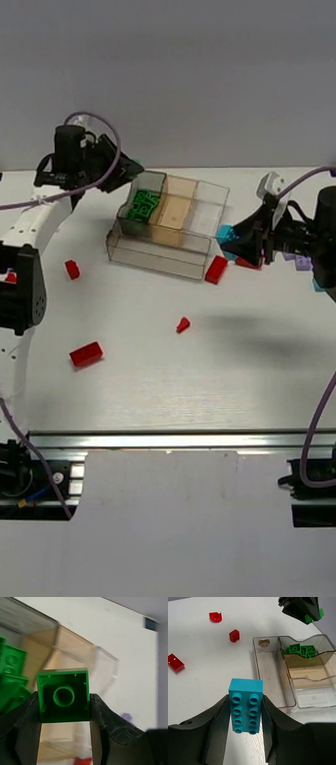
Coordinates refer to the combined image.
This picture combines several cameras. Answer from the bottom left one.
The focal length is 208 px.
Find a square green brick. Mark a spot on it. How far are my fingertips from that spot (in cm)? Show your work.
Where the fingertips would meet: pixel (66, 697), depth ≈ 14.9 cm
Square green brick: pixel (63, 696), depth ≈ 13.4 cm
Ahead = object depth − fingertip depth = 13.4 − 14.9 = -1.5 cm
Right of the fingertips ≈ -0.1 cm
Down from the fingertips ≈ -0.3 cm
Straight-line distance = √(ahead² + right² + down²) = √((-1.5)² + (-0.1)² + (-0.3)²) = 1.5 cm
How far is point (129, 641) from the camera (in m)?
0.534
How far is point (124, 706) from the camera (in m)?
0.527
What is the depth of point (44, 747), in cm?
29.0
